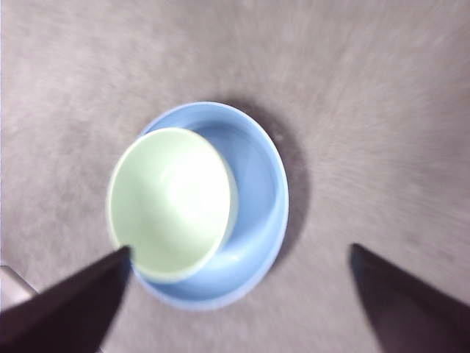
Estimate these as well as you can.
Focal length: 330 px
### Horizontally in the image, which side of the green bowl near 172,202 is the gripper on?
right

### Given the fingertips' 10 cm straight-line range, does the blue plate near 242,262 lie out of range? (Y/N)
Y

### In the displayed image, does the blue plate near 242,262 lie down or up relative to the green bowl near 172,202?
down

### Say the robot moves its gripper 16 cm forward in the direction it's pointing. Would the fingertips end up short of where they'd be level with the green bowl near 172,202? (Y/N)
Y

